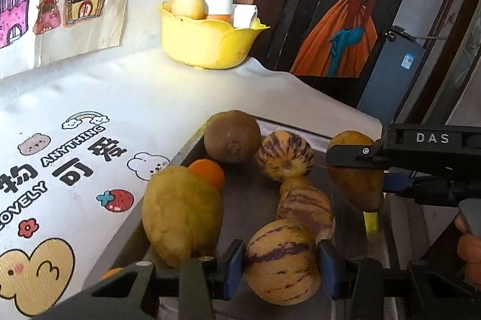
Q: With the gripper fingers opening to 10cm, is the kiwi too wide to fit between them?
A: No.
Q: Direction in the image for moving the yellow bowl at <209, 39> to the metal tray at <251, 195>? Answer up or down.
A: Down.
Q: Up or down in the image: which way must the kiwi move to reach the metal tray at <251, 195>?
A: Down.
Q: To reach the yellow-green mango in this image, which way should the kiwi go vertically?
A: Down.
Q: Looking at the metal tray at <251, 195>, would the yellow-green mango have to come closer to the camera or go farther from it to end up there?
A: Farther.
